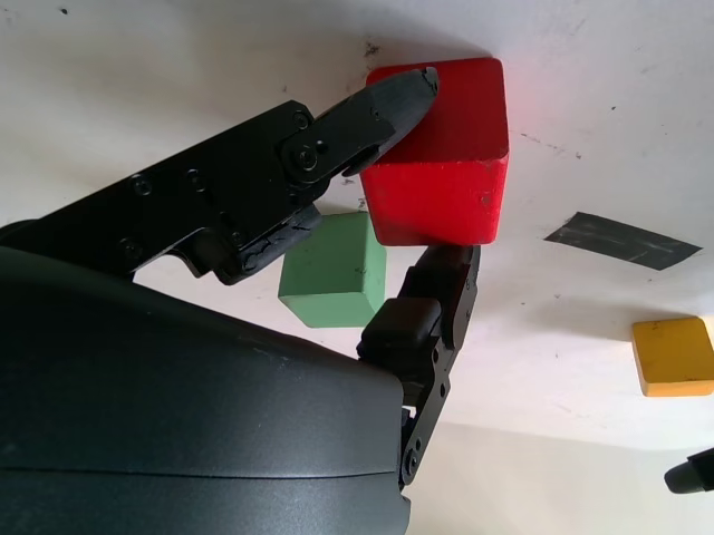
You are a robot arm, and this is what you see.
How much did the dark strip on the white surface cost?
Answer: Can't tell from the photo
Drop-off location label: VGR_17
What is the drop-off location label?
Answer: VGR_17
Report the depth value at the red block seen at <442, 145>. (Unit: cm)
Answer: Around 13.4 cm.
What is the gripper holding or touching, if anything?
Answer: a red block
Say whether the surface at <331, 32> is located less than 20 cm from the camera that shot this.
Answer: Yes.
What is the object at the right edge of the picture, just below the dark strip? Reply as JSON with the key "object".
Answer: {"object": "yellow-orange block"}
